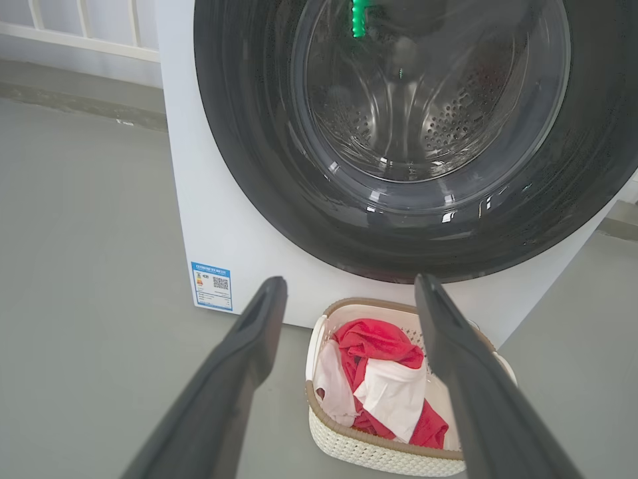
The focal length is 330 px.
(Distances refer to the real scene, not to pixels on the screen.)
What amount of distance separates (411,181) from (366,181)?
63 mm

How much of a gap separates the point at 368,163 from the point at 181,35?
0.253 m

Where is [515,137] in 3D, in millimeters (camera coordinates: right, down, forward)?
(244, -128, 384)

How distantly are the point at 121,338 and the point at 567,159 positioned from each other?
0.705 metres

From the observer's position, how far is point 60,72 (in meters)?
1.200

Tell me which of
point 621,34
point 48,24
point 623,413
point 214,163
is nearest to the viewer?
point 621,34

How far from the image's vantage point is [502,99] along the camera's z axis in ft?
1.224

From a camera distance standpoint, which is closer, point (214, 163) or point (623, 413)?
point (214, 163)

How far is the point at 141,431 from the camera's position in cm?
45.5

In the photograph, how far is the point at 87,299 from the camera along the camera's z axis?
1.963ft

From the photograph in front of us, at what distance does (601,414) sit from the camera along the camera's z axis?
603 mm

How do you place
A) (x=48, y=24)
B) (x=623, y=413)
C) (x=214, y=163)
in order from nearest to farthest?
(x=214, y=163) < (x=623, y=413) < (x=48, y=24)

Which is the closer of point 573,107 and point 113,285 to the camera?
point 573,107

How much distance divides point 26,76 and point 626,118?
5.194 ft

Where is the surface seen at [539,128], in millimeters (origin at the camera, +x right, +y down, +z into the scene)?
(263, -133, 363)

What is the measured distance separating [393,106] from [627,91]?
0.248 metres

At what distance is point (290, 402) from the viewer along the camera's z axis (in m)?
0.524

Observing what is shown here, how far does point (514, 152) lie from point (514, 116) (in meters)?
0.043

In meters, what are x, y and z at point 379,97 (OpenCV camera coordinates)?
(0.076, -0.175, 0.400)

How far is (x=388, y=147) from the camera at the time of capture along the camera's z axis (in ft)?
1.421

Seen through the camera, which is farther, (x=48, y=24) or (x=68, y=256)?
(x=48, y=24)

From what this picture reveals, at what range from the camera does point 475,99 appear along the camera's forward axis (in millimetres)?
385

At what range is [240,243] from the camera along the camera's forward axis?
503 millimetres
